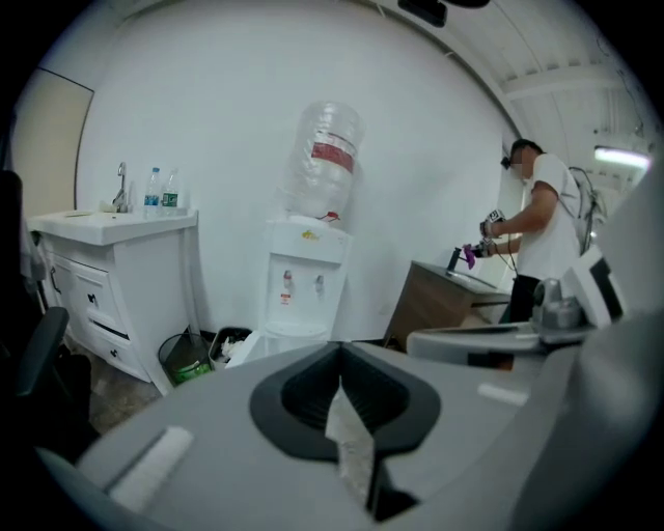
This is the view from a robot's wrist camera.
Input: Give the pixel coordinates of the dispenser. Not visible? Then just say 'n/a'.
Output: (x=302, y=279)
